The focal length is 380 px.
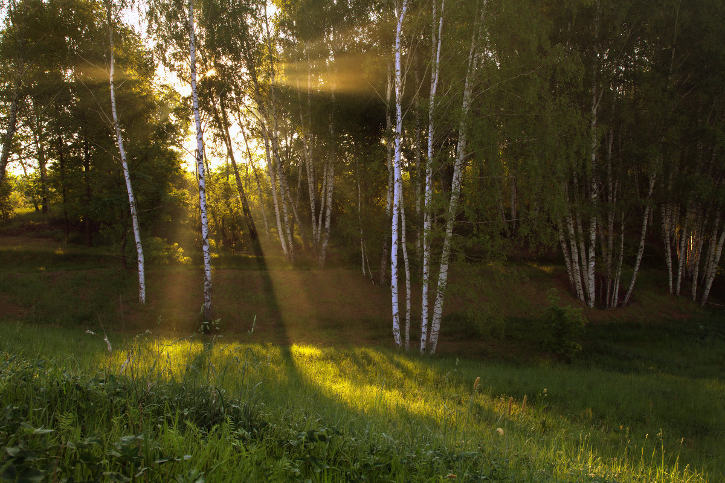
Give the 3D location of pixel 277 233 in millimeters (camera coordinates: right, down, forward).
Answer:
(-7464, -659, 33562)

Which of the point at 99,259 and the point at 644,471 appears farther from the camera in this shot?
the point at 99,259

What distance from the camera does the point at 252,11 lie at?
66.4 ft

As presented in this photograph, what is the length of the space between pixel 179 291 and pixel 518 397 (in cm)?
1609

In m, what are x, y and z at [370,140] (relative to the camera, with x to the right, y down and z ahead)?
(0.46, -5.66, 21.50)

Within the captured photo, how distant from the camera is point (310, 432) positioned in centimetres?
288

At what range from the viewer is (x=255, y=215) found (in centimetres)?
3884

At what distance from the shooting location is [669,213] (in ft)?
71.8

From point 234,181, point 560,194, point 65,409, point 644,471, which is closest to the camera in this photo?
point 65,409

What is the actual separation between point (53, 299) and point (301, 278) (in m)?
10.9

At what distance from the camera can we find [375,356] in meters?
11.0

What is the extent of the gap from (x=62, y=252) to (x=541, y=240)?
25.2 meters

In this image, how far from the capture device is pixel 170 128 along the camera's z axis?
1764cm

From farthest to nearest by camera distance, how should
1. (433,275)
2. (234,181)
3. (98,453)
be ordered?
(234,181) → (433,275) → (98,453)

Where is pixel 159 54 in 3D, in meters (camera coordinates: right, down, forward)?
(-9.67, -8.92, 18.28)

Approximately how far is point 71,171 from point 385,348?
19.3 metres

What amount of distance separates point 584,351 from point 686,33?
55.3 ft

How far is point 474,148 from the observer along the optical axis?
11719 millimetres

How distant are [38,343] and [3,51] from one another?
1598cm

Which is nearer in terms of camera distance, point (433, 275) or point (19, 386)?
point (19, 386)

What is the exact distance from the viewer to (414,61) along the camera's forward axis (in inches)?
665

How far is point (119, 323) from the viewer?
15297 millimetres

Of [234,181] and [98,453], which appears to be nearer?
[98,453]
